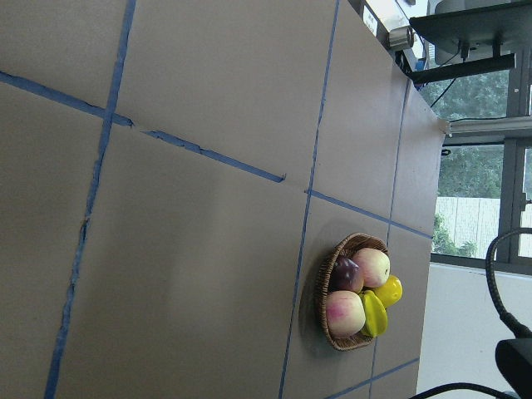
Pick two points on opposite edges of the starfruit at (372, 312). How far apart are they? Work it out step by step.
Physical span ≈ 9.4 cm
Endpoints: (372, 291), (374, 336)
Span in pixels = √((374 - 372)² + (336 - 291)²) = 45 px
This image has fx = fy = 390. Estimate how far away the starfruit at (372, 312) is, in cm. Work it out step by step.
Depth = focal length · physical span / span in pixels = 390 · 9.4 / 45 = 81.5 cm
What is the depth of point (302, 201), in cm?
68.3
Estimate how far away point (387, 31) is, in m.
1.039
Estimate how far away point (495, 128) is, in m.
1.256
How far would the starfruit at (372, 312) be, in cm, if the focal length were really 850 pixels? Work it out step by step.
Depth = focal length · physical span / span in pixels = 850 · 9.4 / 45 = 177.6 cm
